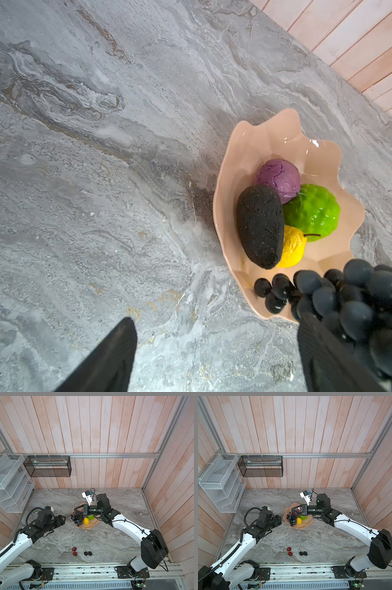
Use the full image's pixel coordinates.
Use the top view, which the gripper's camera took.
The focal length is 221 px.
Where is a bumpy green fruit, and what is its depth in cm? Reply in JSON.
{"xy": [313, 211], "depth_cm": 27.2}
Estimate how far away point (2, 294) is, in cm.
17.8
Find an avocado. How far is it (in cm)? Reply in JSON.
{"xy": [261, 225], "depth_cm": 23.6}
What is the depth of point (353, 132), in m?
0.50
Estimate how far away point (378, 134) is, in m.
0.55
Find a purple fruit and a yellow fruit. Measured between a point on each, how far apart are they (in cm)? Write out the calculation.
Purple fruit: at (277, 178), depth ~ 27.7 cm
Yellow fruit: at (293, 247), depth ~ 26.1 cm
Gap in the image plane ~ 7.9 cm
Depth gap = 27.7 - 26.1 = 1.6 cm
Straight-line distance = sqrt(gap in the image plane**2 + depth gap**2) = sqrt(7.9**2 + 1.6**2) = 8.1 cm
